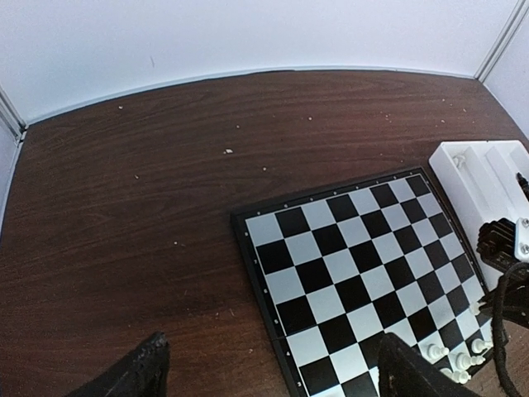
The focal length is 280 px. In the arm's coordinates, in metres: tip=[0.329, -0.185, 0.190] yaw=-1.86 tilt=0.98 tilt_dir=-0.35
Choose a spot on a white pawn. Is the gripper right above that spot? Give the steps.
White pawn: pixel (434, 351)
Spot straight below the gripper: (256, 356)
Error right in the image ≈ 0.187 m
Error up in the image ≈ -0.010 m
Image right, in the arm's axes = (cos(yaw), sin(yaw)) = (cos(-1.86), sin(-1.86)) = (-0.285, -0.958)
Image up, in the arm's axes = (-sin(yaw), cos(yaw)) = (0.958, -0.285)
Move = error right · image right + error up · image up = 0.187 · (-0.285, -0.958) + (-0.010) · (0.958, -0.285) = (-0.063, -0.176) m
Target = tip + move = (0.329, -0.185) + (-0.063, -0.176) = (0.266, -0.361) m
Distance to move = √((-0.063)² + (-0.176)²) = 0.187 m
Lined up (within 0.02 m)? 0.187 ≥ 0.02, so no
